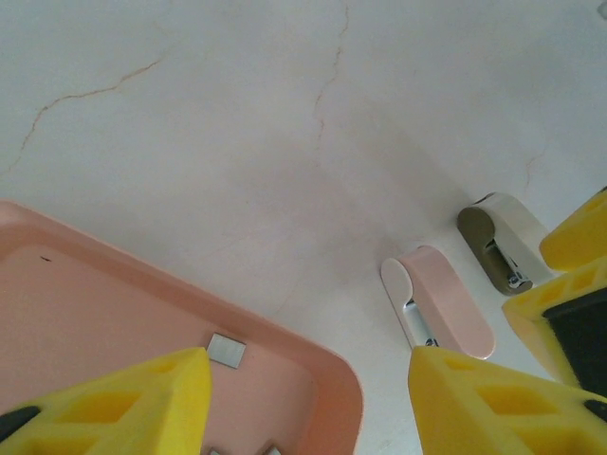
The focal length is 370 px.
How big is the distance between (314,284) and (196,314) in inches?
2.54

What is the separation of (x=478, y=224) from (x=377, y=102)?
4.20 inches

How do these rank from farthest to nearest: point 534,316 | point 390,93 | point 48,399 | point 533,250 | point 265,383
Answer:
point 390,93 → point 533,250 → point 265,383 → point 534,316 → point 48,399

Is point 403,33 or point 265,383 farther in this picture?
point 403,33

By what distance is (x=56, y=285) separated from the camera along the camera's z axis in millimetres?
173

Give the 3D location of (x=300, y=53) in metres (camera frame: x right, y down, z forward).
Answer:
(-0.003, -0.120, 0.257)

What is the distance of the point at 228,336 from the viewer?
18.5 cm

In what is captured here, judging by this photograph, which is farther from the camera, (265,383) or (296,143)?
(296,143)

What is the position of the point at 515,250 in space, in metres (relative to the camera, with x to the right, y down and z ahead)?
(0.123, 0.014, 0.216)

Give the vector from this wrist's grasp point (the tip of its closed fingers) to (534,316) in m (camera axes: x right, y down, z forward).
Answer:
(0.071, -0.007, 0.023)

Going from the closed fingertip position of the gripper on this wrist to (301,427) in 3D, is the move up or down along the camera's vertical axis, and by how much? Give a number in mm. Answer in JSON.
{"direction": "down", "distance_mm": 63}

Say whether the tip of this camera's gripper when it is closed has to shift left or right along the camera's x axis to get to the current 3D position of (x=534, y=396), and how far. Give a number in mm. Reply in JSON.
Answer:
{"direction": "right", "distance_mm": 40}

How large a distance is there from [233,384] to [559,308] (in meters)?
0.140

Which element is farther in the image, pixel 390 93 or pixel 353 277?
pixel 390 93

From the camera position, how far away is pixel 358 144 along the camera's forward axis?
24.6 centimetres

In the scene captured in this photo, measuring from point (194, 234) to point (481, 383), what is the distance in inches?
6.33

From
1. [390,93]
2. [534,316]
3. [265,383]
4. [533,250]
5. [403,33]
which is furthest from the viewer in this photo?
[403,33]

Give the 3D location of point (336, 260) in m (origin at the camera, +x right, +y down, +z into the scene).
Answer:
(0.019, 0.019, 0.216)

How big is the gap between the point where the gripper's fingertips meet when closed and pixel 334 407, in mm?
91

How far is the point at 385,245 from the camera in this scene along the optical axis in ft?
0.746

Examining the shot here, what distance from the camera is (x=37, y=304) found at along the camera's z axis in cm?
16.9

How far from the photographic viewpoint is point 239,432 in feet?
0.570

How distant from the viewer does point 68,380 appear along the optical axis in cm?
16.3

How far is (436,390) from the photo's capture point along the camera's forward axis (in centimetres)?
7.6

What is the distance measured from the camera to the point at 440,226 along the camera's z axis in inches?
9.53

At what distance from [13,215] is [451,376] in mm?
166

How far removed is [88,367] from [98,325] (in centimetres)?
1.8
